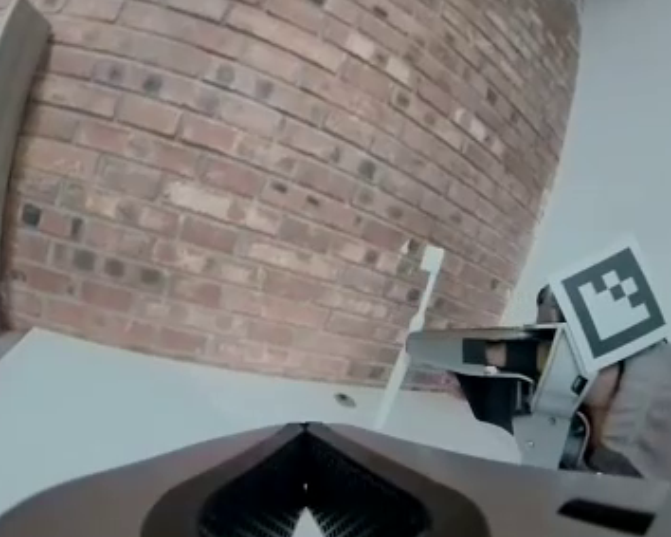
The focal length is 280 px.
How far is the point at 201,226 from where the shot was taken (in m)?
0.501

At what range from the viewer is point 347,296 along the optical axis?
67.0cm

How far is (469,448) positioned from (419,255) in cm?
54.5

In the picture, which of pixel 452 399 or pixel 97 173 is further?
pixel 452 399

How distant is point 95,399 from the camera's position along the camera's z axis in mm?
348

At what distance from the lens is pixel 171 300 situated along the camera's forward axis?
1.677 feet

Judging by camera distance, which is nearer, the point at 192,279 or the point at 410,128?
the point at 192,279

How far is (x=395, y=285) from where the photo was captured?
71.8 cm

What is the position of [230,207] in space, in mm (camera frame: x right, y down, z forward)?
(-196, -117, 514)

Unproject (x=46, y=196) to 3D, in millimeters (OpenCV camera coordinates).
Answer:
(-516, -143, 366)

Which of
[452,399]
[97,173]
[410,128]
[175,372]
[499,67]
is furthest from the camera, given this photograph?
[452,399]

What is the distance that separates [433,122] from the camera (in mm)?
636

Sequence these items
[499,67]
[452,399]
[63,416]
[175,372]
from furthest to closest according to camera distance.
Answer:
[452,399]
[499,67]
[175,372]
[63,416]

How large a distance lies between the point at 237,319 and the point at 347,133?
17.75 inches

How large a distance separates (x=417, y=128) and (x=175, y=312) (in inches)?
26.17

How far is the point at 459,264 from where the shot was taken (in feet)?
2.589

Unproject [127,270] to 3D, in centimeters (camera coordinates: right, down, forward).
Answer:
(-39.2, -0.1, 46.3)

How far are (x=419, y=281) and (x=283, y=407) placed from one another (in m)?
0.460

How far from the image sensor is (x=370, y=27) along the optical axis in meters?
0.519

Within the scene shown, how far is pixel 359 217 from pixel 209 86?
15.50 inches

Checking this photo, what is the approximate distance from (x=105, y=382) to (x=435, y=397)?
36.11 inches

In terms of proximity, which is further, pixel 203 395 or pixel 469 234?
pixel 469 234

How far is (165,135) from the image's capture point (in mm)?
434
